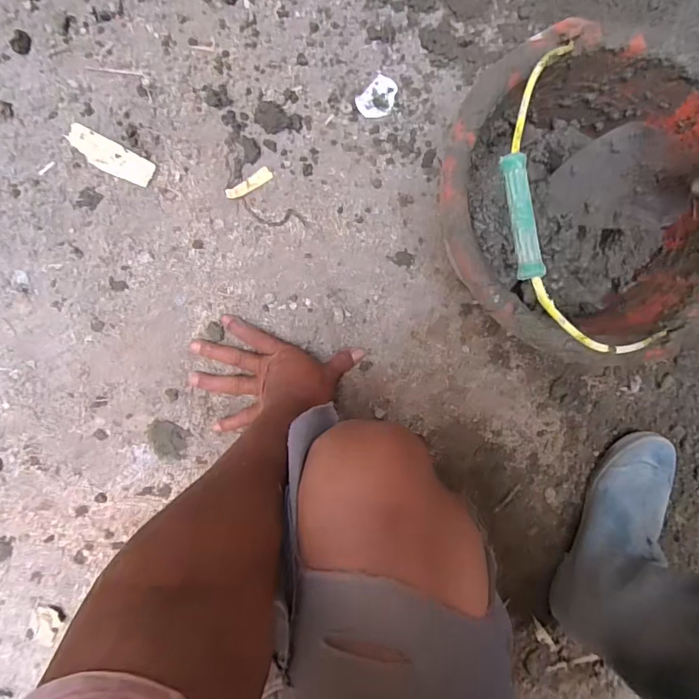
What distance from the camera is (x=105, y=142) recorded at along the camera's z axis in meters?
0.562

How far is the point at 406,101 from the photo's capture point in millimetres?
584

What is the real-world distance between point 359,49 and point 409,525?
0.544 m

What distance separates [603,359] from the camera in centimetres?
41.9

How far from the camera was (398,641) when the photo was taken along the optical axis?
0.317 metres

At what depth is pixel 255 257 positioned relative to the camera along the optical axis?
1.895ft

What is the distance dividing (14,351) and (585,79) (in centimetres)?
66.1

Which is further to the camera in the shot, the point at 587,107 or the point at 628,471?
the point at 628,471

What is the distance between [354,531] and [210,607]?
0.096 metres

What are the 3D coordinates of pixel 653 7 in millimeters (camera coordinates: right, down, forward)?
(387, -436, 588)

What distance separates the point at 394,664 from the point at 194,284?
42.6 centimetres

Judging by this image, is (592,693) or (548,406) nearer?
(548,406)

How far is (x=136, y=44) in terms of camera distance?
56.4 centimetres

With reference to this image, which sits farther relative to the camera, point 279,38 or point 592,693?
point 592,693

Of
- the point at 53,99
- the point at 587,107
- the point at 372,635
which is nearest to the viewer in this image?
the point at 372,635

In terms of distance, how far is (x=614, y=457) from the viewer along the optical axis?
61.7cm

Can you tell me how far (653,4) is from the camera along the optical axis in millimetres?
587

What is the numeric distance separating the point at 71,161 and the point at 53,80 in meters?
0.097

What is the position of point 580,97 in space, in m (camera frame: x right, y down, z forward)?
(0.234, -0.256, 0.475)

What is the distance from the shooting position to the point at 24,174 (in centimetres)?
55.9

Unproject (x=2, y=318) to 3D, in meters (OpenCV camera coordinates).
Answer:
(-0.381, -0.035, 0.559)

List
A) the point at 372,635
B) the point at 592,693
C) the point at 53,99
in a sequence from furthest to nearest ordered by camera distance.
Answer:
the point at 592,693 → the point at 53,99 → the point at 372,635

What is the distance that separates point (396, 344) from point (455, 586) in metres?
0.305
